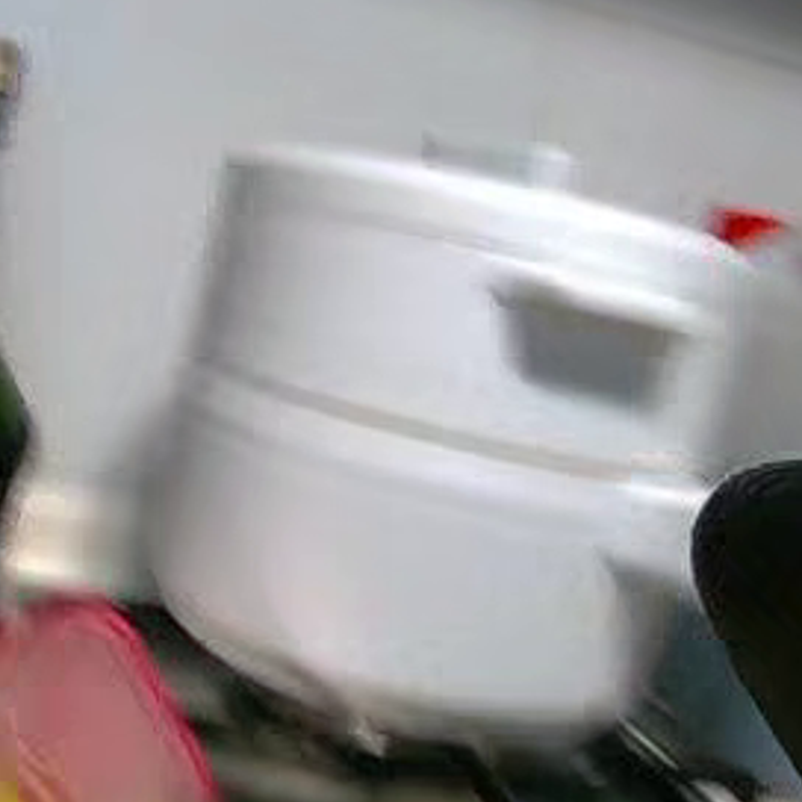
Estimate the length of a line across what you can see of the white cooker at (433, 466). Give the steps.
Actual size ≈ 17.1 cm
Edge pixels: (375, 727), (498, 181)
Size in the image = √((498 − 375)² + (727 − 181)²) = 560 px
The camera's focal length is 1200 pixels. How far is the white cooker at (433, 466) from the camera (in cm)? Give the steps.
Distance = focal length × actual size ÷ size in the image = 1200 × 17.1 ÷ 560 = 36.6 cm
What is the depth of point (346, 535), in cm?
36.4
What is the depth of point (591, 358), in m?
0.351
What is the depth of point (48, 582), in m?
0.544
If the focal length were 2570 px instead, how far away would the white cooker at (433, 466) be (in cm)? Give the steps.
Distance = focal length × actual size ÷ size in the image = 2570 × 17.1 ÷ 560 = 78.5 cm
